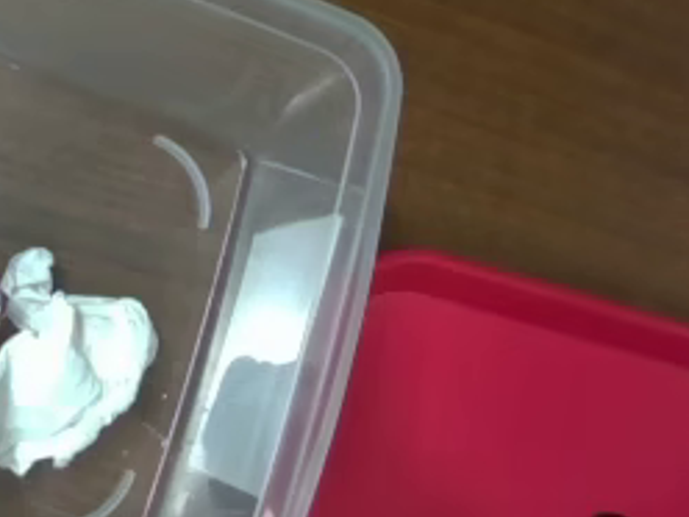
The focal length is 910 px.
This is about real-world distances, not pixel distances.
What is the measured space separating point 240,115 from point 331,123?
0.051m

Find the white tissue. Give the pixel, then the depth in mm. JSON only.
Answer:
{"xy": [37, 387], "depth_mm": 265}

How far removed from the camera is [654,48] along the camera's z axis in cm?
42.1

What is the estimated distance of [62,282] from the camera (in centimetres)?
30.4

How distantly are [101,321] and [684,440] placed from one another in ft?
0.799

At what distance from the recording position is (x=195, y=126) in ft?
1.064

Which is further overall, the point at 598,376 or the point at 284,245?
the point at 598,376

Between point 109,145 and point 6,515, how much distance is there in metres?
0.134

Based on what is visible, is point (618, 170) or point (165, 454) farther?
point (618, 170)

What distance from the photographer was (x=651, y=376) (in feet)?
1.285

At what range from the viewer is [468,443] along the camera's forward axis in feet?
1.169

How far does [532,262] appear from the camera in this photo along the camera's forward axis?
381 mm

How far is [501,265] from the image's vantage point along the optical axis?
37.5 centimetres

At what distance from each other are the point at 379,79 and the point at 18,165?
135mm

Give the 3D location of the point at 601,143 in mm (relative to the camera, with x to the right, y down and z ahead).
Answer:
(102, -48, 402)

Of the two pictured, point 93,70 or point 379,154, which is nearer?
point 379,154

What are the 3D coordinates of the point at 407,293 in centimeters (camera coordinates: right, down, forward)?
(2.1, 1.3, 35.4)

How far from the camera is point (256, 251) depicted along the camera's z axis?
0.309 meters
